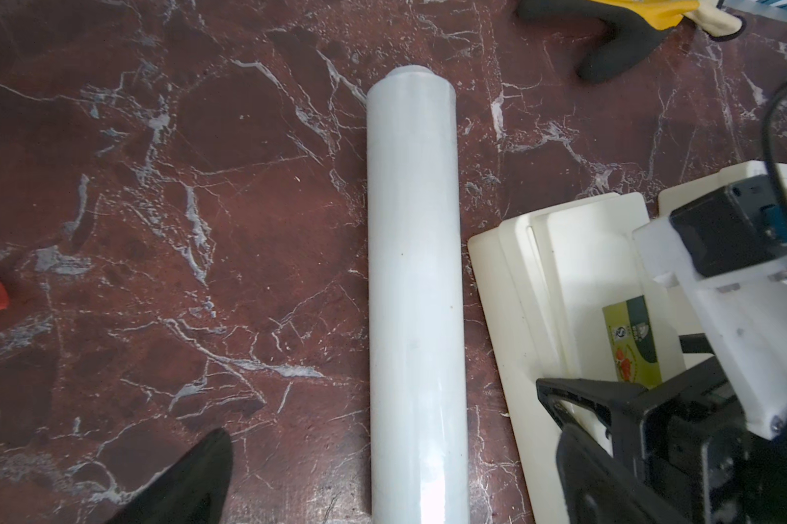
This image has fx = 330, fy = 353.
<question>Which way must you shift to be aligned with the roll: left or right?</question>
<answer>right</answer>
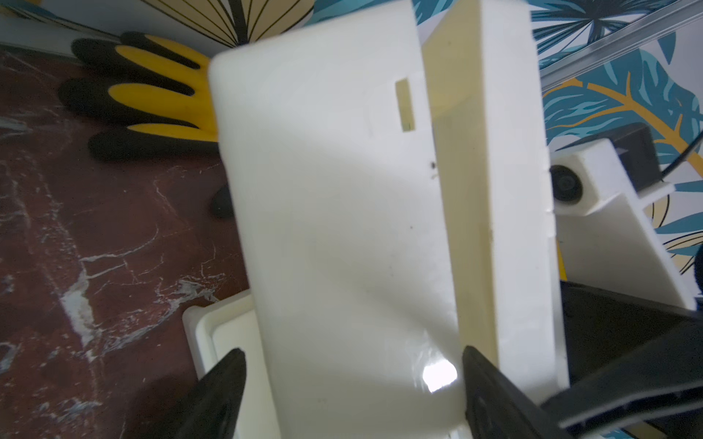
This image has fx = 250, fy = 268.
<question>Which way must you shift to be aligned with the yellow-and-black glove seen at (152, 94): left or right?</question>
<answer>left</answer>
